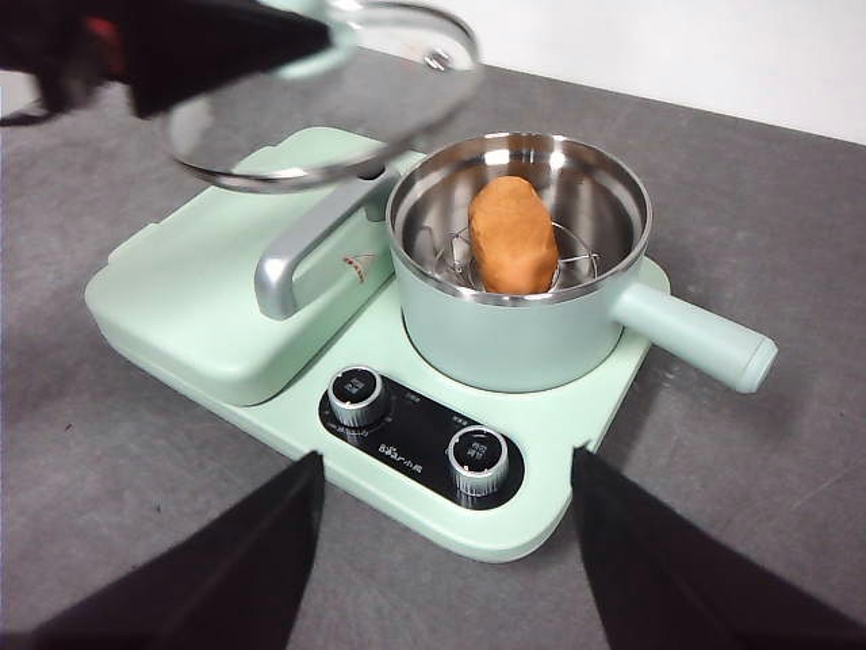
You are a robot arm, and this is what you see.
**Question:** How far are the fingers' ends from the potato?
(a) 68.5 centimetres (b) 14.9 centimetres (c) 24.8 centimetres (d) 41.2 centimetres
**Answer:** c

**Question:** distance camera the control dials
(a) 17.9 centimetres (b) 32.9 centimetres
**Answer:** b

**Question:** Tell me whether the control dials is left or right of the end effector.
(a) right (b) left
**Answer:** a

